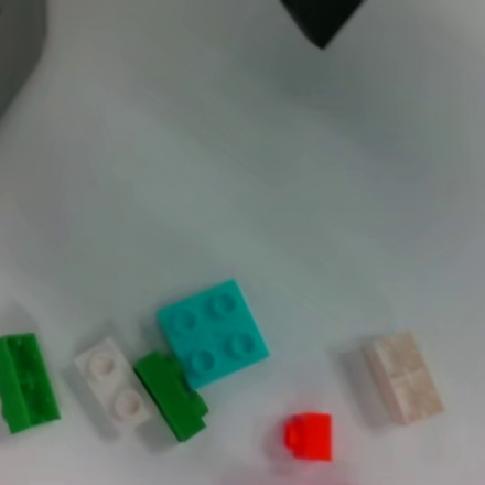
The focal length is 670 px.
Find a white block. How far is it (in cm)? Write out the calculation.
Pixel: (106, 369)
Edges: (91, 348), (141, 424)
Span in the image = sqrt((141 - 91)**2 + (424 - 348)**2) = 91 px
True span ~ 3.1 cm
Distance from the camera = focal length * true span / span in the image = 670 * 3.1 / 91 = 22.8 cm
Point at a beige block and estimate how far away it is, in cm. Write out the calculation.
Pixel: (397, 363)
Edges: (386, 337), (420, 419)
Span in the image = sqrt((420 - 386)**2 + (419 - 337)**2) = 89 px
True span ~ 3.0 cm
Distance from the camera = focal length * true span / span in the image = 670 * 3.0 / 89 = 22.6 cm
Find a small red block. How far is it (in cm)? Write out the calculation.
Pixel: (309, 430)
Edges: (284, 436), (331, 436)
Span in the image = 331 - 284 = 47 px
True span ~ 1.5 cm
Distance from the camera = focal length * true span / span in the image = 670 * 1.5 / 47 = 21.4 cm
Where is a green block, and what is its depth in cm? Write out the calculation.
Pixel: (18, 368)
Edges: (7, 336), (34, 426)
Span in the image = sqrt((34 - 7)**2 + (426 - 336)**2) = 94 px
True span ~ 3.1 cm
Distance from the camera = focal length * true span / span in the image = 670 * 3.1 / 94 = 22.1 cm
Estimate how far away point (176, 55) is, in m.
0.268
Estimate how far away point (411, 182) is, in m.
0.266
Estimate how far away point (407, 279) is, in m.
0.257
